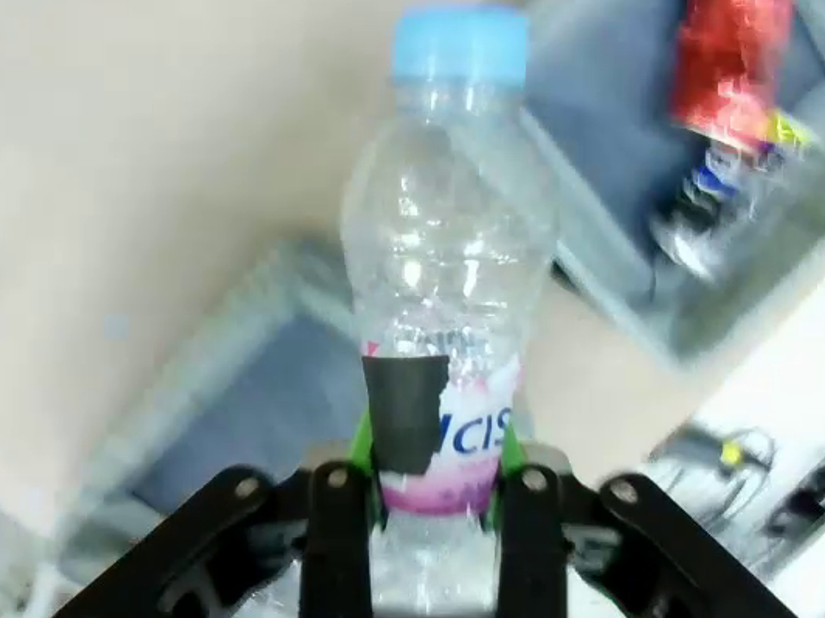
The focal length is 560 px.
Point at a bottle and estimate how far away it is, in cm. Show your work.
Location: (448, 226)
Edge pixels: (346, 261), (549, 261)
Apparent size = 549 - 346 = 203 px
Real size ≈ 4.2 cm
Distance = focal length * real size / apparent size = 560 * 4.2 / 203 = 11.6 cm
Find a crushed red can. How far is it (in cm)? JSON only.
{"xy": [734, 33], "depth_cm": 24.1}
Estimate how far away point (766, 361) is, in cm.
58.3
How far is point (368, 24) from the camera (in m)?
0.270
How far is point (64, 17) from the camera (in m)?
0.244
